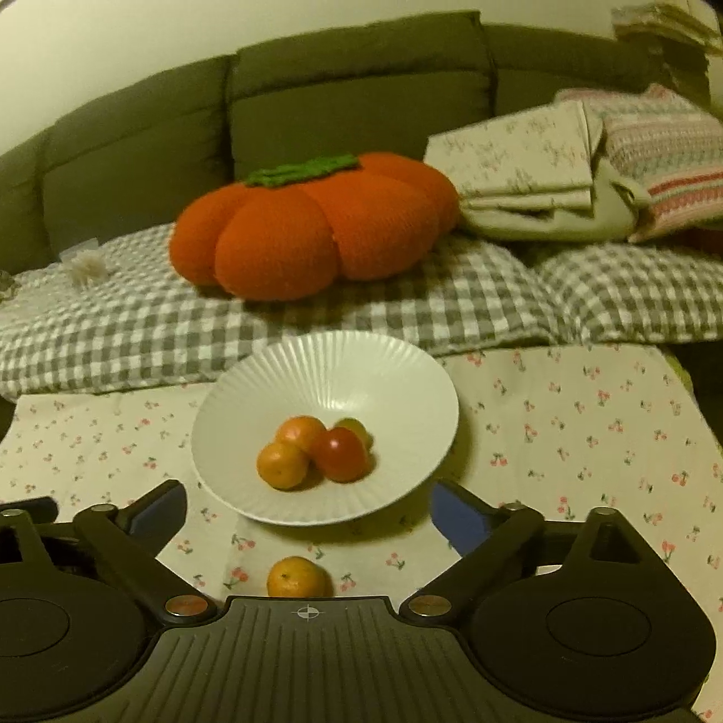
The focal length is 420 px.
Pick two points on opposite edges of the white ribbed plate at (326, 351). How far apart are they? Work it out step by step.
True span: about 20.7 cm
Opposite edges: (191, 445), (458, 411)
Span in the image = sqrt((458 - 191)^2 + (445 - 411)^2) = 269 px
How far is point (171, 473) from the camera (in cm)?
34.8
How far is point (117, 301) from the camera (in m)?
0.509
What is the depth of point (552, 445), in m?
0.291
